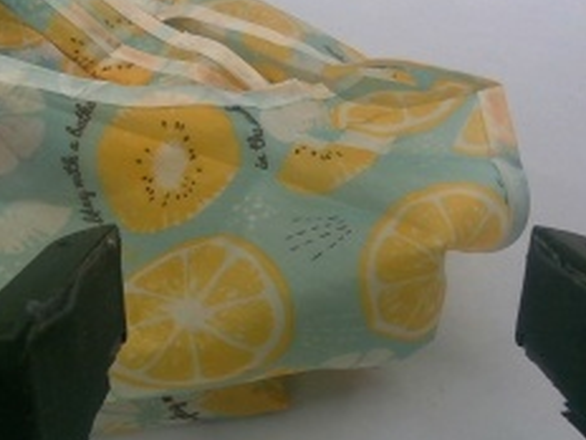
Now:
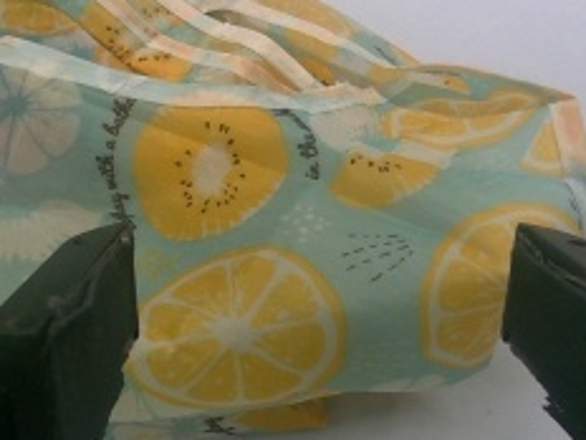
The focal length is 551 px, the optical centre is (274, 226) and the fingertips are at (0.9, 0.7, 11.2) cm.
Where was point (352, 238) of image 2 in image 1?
[296, 222]
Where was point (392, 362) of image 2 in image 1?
[339, 336]
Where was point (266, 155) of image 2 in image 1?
[219, 149]
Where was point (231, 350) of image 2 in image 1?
[185, 329]
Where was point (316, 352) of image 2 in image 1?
[266, 328]
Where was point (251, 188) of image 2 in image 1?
[207, 181]
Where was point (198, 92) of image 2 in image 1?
[154, 93]
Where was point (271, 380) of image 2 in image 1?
[225, 357]
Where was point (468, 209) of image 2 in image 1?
[403, 190]
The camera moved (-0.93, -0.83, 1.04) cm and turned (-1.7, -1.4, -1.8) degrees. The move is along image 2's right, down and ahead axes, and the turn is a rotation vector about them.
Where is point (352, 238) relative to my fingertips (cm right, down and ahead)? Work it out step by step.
Match in image 1: (296, 222)
Lens distortion: small
Corrected for the turn = (296, 222) rotated by (1.7, 1.4, 1.8) degrees = (310, 207)
Parallax in x = 310 − 352 = -42 px
Pixels from centre = 310 − 274 = 36 px
Depth = (focal length × move right − pixels from centre × move ahead) / parallax = (551 × (-0.93) − 36 × 1.04) / (-42) = (-512.43 − 37.44) / (-42) = -549.87 / (-42) = 13.1 cm
Right of the camera = (x − centre x) × depth / focal length = (352 − 274) × 13.1 / 551 = 1.9 cm
Down from the camera = (y − centre y) × depth / focal length = (238 − 226) × 13.1 / 551 = 0.3 cm
Offset = (right, down, depth) − fingertips = (1.9, 0.3, 13.1) − (0.9, 0.7, 11.2) = (1.0, -0.4, 1.9) cm
Between the fingers? no
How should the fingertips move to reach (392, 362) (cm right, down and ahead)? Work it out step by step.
Match in image 1: (339, 336)
Lens distortion: small
Corrected for the turn = (339, 336) rotated by (1.7, 1.4, 1.8) degrees = (349, 322)
Parallax in x = 349 − 392 = -43 px
Pixels from centre = 349 − 274 = 75 px
Depth = (focal length × move right − pixels from centre × move ahead) / parallax = (551 × (-0.93) − 75 × 1.04) / (-43) = (-512.43 − 78) / (-43) = -590.43 / (-43) = 13.7 cm
Right of the camera = (x − centre x) × depth / focal length = (392 − 274) × 13.7 / 551 = 2.9 cm
Down from the camera = (y − centre y) × depth / focal length = (362 − 226) × 13.7 / 551 = 3.4 cm
Offset = (right, down, depth) − fingertips = (2.9, 3.4, 13.7) − (0.9, 0.7, 11.2) = (2.0, 2.7, 2.5) cm
Between the fingers? no
